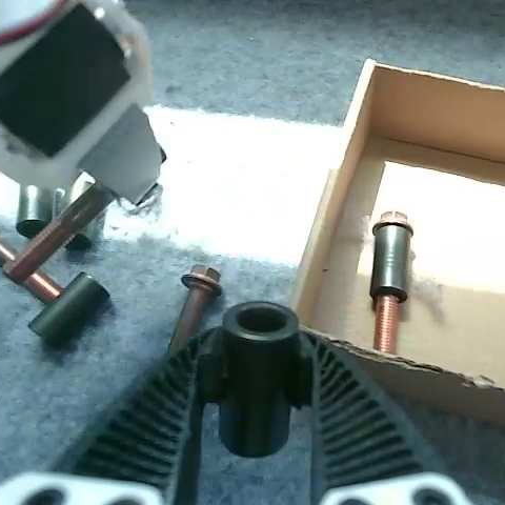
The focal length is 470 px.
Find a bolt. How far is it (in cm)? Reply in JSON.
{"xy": [391, 230], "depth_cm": 23.0}
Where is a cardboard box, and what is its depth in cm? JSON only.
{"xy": [495, 170], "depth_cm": 27.3}
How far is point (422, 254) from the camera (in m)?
0.244
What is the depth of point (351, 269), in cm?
23.9
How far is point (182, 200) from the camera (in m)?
0.263
